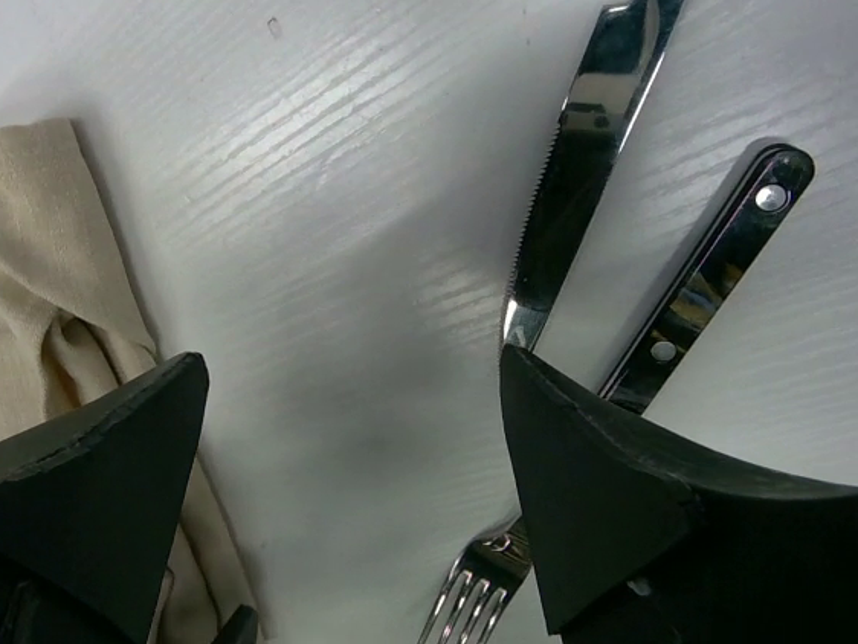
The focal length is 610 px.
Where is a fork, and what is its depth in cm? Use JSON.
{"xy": [493, 566], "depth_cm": 21.6}
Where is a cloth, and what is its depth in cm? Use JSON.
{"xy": [0, 258], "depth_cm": 19.3}
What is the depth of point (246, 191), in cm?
18.9
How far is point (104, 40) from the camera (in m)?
0.183
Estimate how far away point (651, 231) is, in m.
0.158
